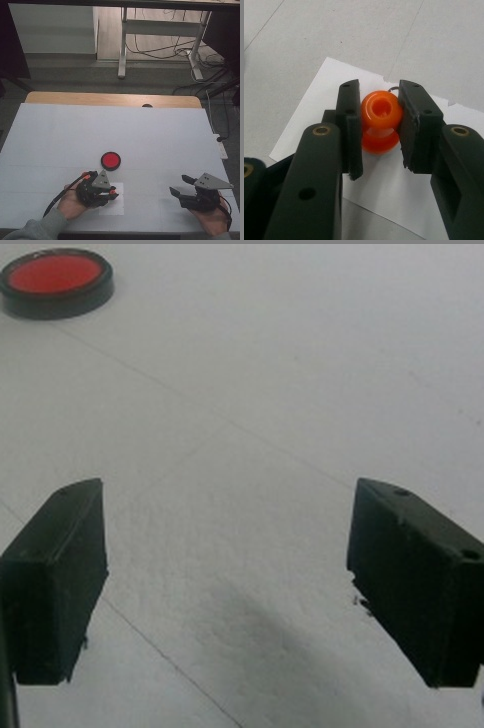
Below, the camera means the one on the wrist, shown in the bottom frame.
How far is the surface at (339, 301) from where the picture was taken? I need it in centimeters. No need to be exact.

Close to 27 cm.

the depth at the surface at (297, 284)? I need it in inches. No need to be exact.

Estimated at 11 in.

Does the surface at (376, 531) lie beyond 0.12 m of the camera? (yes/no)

no

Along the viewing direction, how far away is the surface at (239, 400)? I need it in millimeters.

202 mm, roughly.

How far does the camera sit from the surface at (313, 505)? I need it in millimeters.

165 mm, roughly.

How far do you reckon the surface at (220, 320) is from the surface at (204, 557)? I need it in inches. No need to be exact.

~6 in

